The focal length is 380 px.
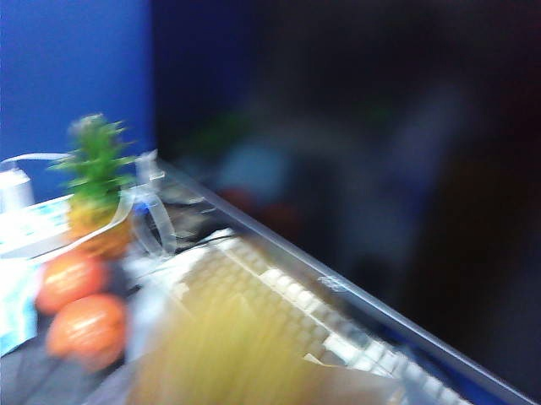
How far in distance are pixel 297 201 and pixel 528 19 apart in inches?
8.95

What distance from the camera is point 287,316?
1.645ft

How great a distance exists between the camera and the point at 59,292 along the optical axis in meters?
0.453

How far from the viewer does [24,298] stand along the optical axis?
469mm

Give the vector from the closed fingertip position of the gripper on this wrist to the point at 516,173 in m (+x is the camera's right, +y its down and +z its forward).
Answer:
(0.161, -0.055, 0.148)

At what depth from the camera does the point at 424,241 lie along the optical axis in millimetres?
302

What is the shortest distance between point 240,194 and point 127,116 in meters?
0.422

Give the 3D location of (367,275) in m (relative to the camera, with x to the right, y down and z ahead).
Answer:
(0.084, 0.068, 0.353)

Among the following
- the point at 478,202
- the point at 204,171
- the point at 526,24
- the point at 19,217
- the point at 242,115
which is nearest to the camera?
the point at 526,24

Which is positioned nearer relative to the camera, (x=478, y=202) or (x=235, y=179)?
(x=478, y=202)

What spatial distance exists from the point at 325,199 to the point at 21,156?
0.551 m

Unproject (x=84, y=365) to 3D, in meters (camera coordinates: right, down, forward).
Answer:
(-0.042, 0.036, 0.085)

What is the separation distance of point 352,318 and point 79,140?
43.8cm

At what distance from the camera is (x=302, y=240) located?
39.5 cm

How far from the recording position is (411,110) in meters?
0.274

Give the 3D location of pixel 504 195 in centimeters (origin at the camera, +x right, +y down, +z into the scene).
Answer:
(15.0, -0.4, 25.2)

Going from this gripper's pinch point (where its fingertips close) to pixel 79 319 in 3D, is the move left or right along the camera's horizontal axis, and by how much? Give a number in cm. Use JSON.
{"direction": "left", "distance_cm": 19.5}

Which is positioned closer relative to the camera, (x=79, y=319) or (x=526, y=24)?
(x=526, y=24)

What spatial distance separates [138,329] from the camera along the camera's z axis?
48.2 cm

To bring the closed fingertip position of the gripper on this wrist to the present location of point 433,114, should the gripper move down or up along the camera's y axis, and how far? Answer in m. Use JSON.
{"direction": "up", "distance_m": 0.097}

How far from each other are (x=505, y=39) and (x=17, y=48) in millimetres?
643

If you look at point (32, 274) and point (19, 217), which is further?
point (19, 217)

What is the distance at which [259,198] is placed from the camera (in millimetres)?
418

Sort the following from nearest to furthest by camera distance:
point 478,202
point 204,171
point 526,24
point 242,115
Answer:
point 526,24 → point 478,202 → point 242,115 → point 204,171

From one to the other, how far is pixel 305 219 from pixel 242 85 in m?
0.146

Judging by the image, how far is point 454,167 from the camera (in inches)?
10.55

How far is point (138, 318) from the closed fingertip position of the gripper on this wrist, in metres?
0.448
